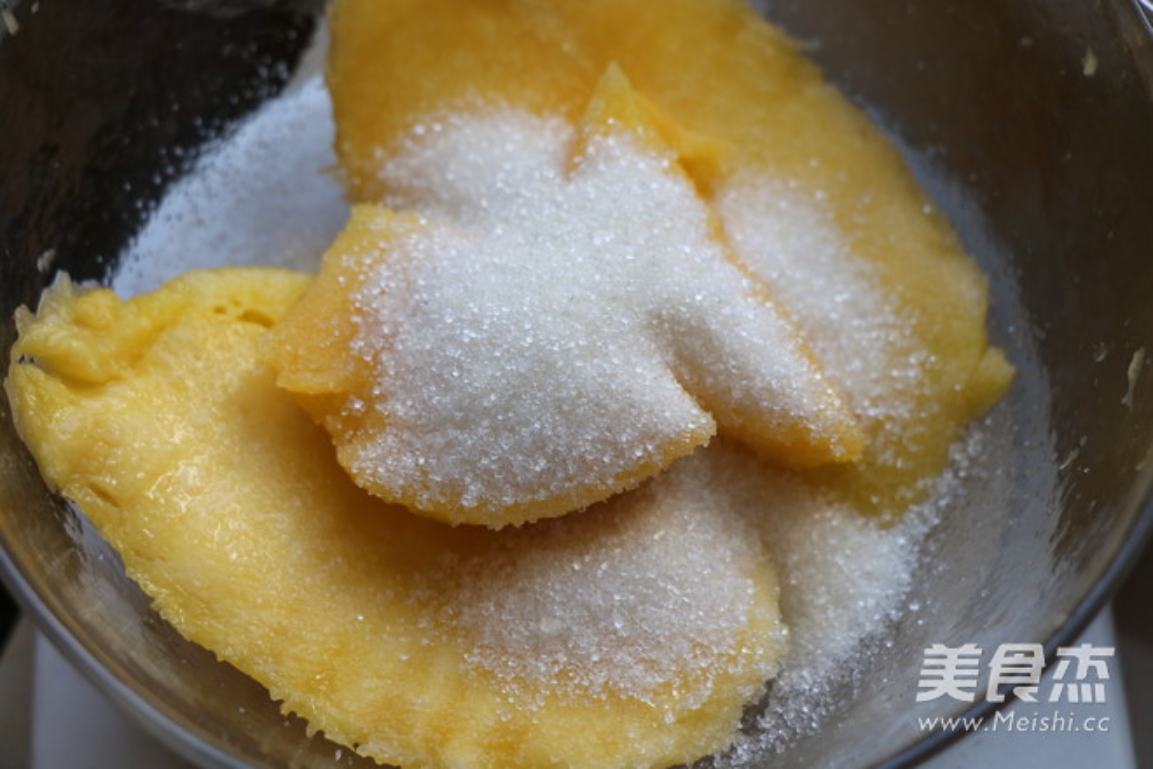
Estimate how far from the lens the yellow mango slice located at (545,325) is. Roughly is fine.
Answer: around 10 inches
How far is the surface at (280,434) from me, looking through this camera? Roughly is fine.
Answer: around 10 inches
Looking at this photo, what's the depth of the surface at (1131,161)? Roughly is fine.
Answer: around 10 inches
What's the as-the-crow-flies distance from the yellow mango slice located at (545,325) to the surface at (1131,161)? Roughly is fine.
Answer: around 4 inches
The surface at (276,432) — depth? Roughly is fine.
Answer: around 10 inches
Where along the depth axis is the surface at (266,437), counting from the camera? Roughly is fine.
Answer: around 10 inches
